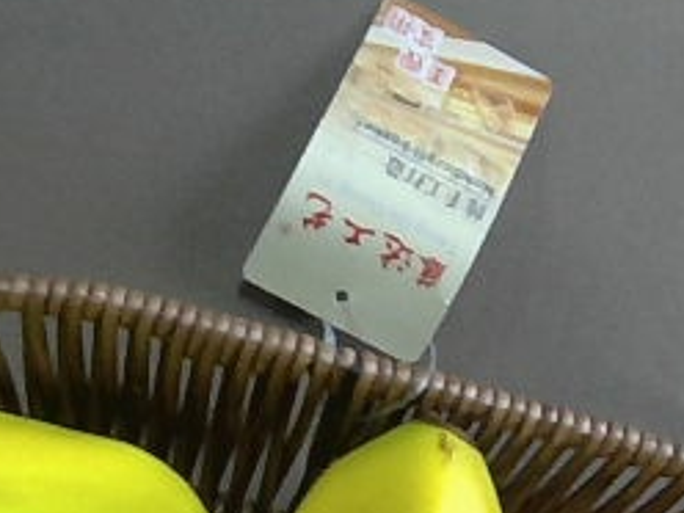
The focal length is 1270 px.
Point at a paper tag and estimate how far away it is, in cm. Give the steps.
Pixel: (379, 224)
Opposite edges: (328, 320), (476, 39)
Size in pixels = √((476 − 328)² + (320 − 39)²) = 318 px
Actual size ≈ 7.1 cm
Distance from the camera = focal length × actual size ÷ size in pixels = 1270 × 7.1 ÷ 318 = 28.4 cm
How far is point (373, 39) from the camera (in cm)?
27.8
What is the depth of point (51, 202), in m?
0.27
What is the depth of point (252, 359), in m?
0.23
